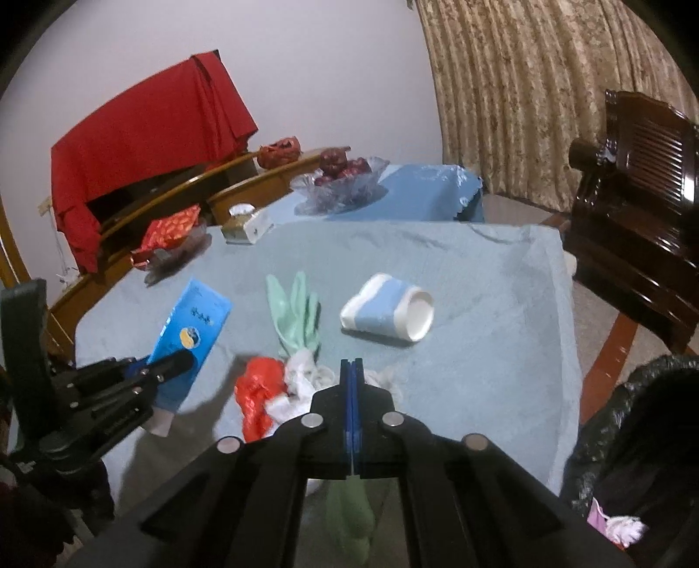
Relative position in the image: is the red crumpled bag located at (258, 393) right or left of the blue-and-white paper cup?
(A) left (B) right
(A) left
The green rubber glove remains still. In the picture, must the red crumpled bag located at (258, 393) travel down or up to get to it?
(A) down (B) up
(A) down
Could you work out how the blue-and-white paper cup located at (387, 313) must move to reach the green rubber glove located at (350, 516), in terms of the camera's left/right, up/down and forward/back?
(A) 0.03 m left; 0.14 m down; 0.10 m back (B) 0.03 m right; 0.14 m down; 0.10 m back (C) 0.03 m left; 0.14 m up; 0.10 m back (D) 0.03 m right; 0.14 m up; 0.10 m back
(A) 0.03 m left; 0.14 m down; 0.10 m back
